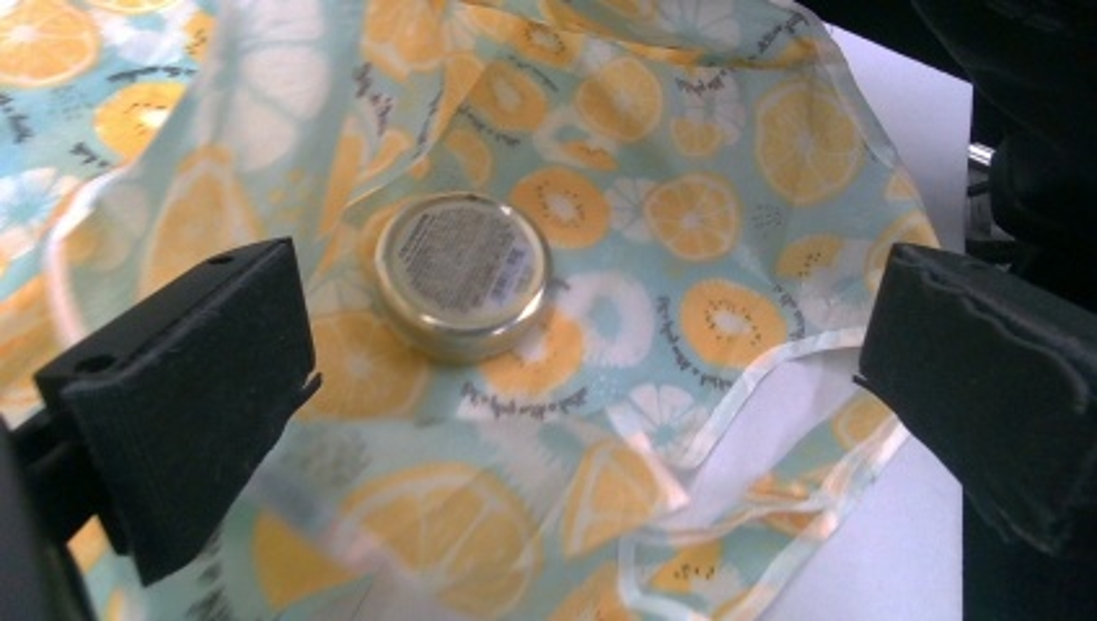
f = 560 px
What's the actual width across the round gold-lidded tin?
63mm.
